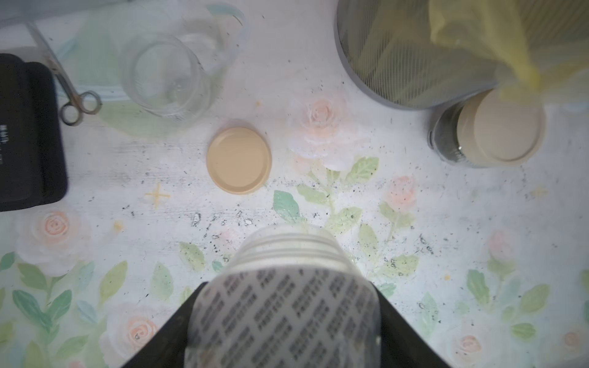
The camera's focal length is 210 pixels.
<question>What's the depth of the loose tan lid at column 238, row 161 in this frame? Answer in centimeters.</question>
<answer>About 26.2 cm.</answer>
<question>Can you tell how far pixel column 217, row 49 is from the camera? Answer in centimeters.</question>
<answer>Around 28.1 cm.</answer>
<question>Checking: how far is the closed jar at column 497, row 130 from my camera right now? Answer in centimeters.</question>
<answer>The depth is 21.7 cm.</answer>
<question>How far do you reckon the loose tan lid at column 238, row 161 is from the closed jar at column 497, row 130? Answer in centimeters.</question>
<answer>My estimate is 28.8 cm.</answer>
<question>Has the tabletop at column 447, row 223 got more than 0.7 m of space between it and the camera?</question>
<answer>nope</answer>
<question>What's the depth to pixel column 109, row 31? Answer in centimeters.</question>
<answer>Roughly 27.8 cm from the viewpoint.</answer>
